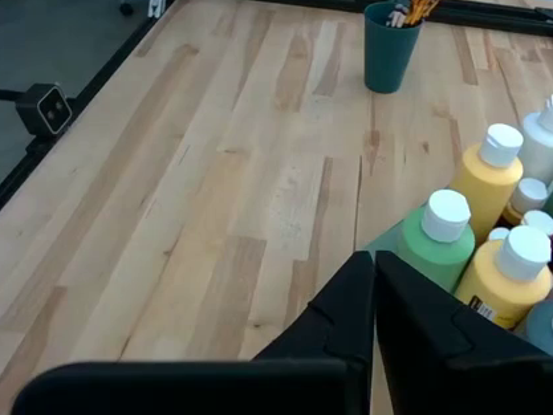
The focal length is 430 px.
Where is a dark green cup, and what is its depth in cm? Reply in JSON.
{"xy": [389, 41], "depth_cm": 56.1}
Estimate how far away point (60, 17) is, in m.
2.310
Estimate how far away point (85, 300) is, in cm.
37.6
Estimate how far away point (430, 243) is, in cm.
27.6
